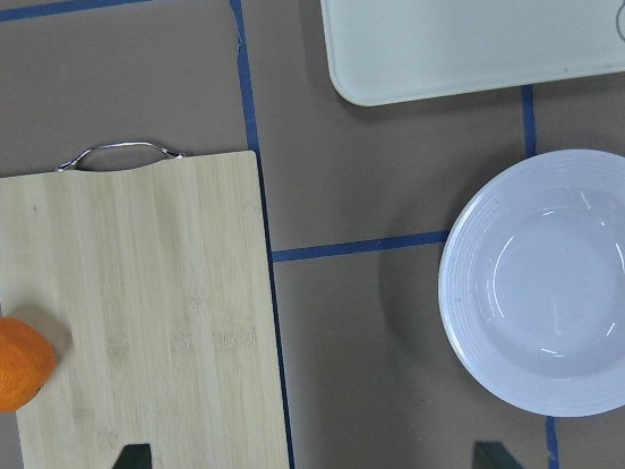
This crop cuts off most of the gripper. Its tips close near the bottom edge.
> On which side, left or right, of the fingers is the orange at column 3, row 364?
Left
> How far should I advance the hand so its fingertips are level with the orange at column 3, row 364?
25.0cm
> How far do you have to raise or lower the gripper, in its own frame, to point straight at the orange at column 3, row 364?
4.7cm down
